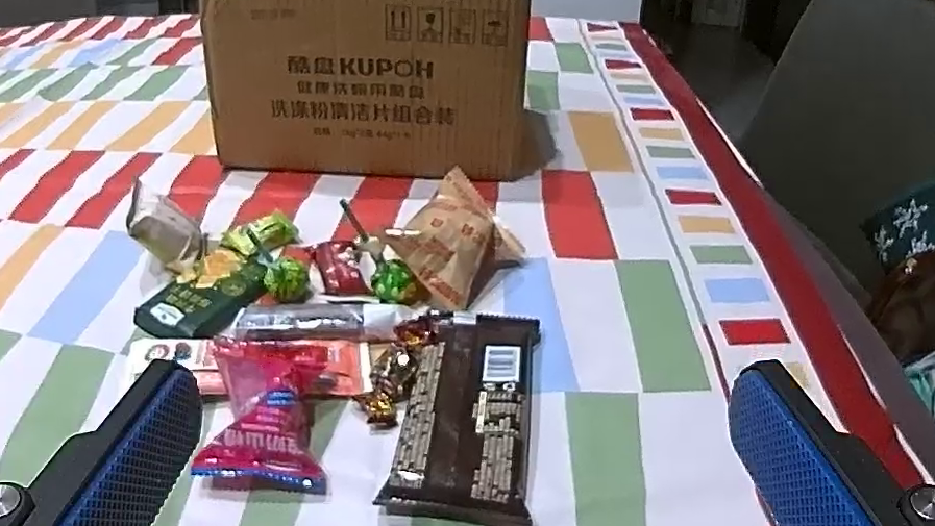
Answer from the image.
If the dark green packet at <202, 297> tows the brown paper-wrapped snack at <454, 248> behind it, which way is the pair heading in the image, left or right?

Left

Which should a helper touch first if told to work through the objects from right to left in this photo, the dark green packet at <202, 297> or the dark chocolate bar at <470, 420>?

The dark chocolate bar

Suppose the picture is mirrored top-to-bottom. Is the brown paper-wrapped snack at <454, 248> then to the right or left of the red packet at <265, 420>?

Right

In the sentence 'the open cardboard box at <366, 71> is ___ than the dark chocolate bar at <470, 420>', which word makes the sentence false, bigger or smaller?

Smaller

